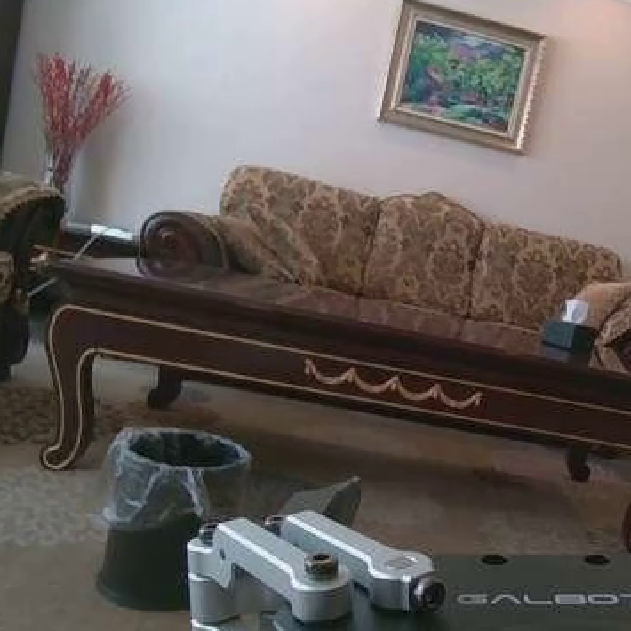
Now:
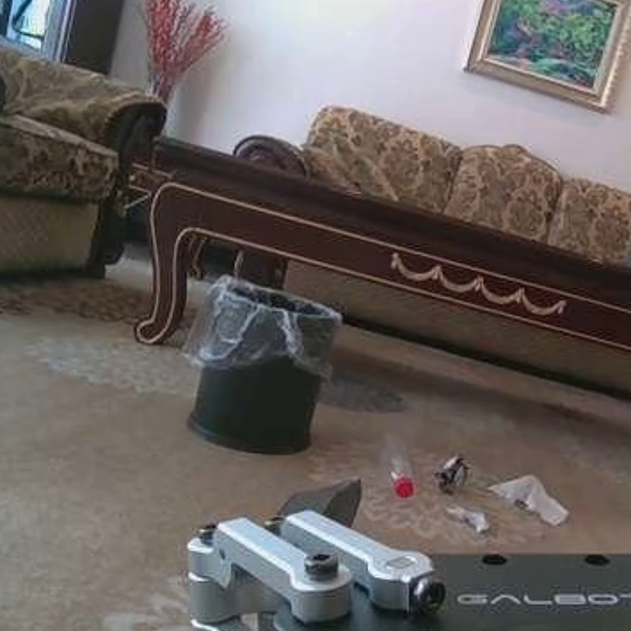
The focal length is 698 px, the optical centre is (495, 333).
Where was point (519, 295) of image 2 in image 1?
[436, 391]
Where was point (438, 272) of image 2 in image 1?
[352, 375]
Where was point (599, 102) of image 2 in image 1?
[515, 145]
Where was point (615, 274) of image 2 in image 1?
[530, 364]
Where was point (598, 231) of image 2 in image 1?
[520, 277]
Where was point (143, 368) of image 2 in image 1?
[49, 510]
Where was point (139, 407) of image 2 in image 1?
[44, 571]
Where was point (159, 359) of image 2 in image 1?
[67, 492]
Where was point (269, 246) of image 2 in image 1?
[176, 361]
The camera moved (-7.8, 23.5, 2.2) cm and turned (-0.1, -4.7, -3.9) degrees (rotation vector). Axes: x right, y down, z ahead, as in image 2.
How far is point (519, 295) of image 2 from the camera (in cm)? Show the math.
Same point in image 1: (436, 391)
Lens distortion: small
With the camera's turn undone = (436, 391) rotated by (0.1, 4.7, 3.9) degrees = (490, 387)
Parallax in y = 387 - 295 = 92 px
Pixels from centre = 387 - 333 = 54 px
Depth = (focal length * move down - pixels from centre * move ahead) / parallax = (698 * 23.5 - 54 * 2.2) / 92 = (16403 - 118.8) / 92 = 16284.2 / 92 = 177.0 cm
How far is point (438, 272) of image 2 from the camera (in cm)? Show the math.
Same point in image 1: (352, 375)
Lens distortion: small
With the camera's turn undone = (352, 375) rotated by (0.1, 4.7, 3.9) degrees = (408, 365)
Parallax in y = 365 - 272 = 93 px
Pixels from centre = 365 - 333 = 32 px
Depth = (focal length * move down - pixels from centre * move ahead) / parallax = (698 * 23.5 - 32 * 2.2) / 93 = (16403 - 70.4) / 93 = 16332.6 / 93 = 175.6 cm
